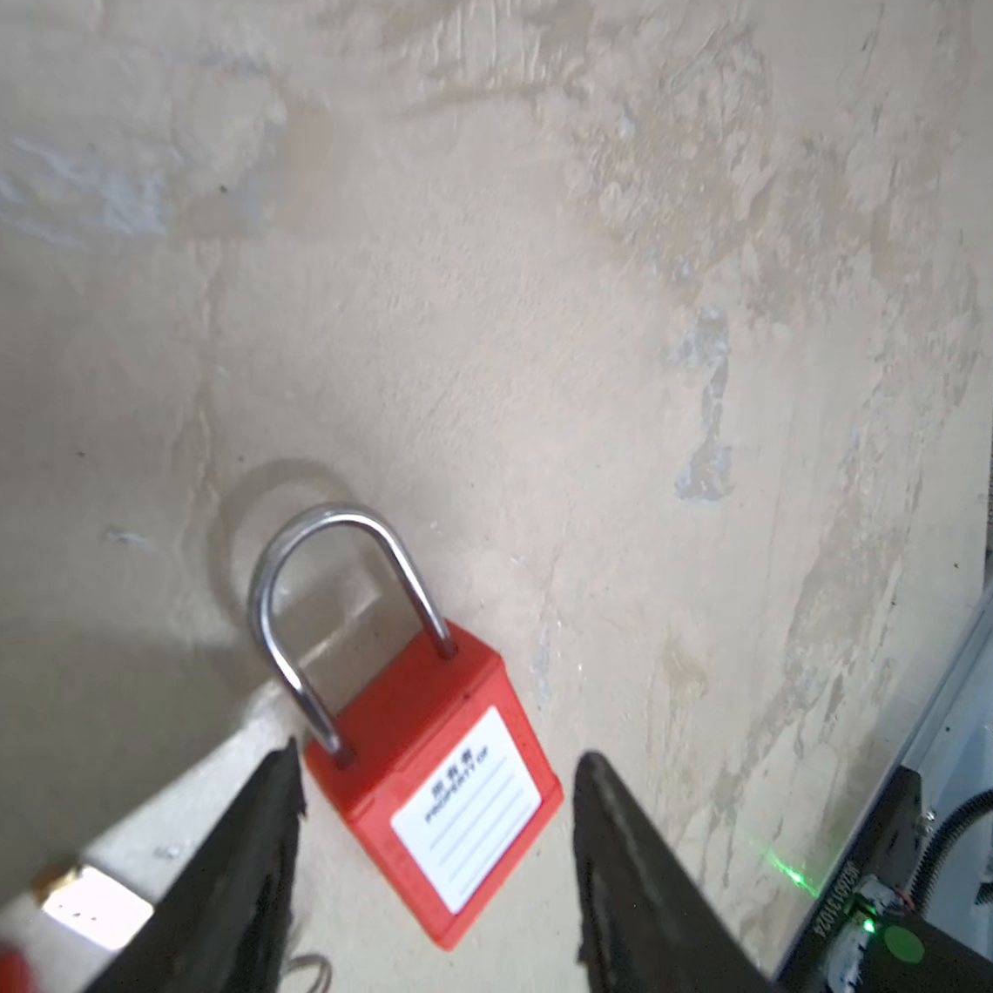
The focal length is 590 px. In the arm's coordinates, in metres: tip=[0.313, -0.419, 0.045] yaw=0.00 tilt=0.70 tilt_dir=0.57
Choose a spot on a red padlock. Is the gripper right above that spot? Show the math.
Red padlock: pixel (433, 788)
Spot straight below the gripper: (389, 749)
Gap right in the picture: about 0.008 m
Gap up in the picture: about -0.009 m
Picture right, in the arm's axes = (cos(yaw), sin(yaw)) = (cos(0.00), sin(0.00)) = (1.000, 0.000)
Picture up, in the arm's axes = (-sin(yaw), cos(yaw)) = (0.000, 1.000)
Move = gap right * picture right + gap up * picture up = 0.008 * (1.000, 0.000) + (-0.009) * (0.000, 1.000) = (0.008, -0.009) m
Goal = tip + move = (0.313, -0.419) + (0.008, -0.009) = (0.321, -0.428) m
Distance to move = sqrt(0.008^2 + (-0.009)^2) = 0.012 m
Lined up (within 0.02 m)? 0.012 < 0.02, so yes
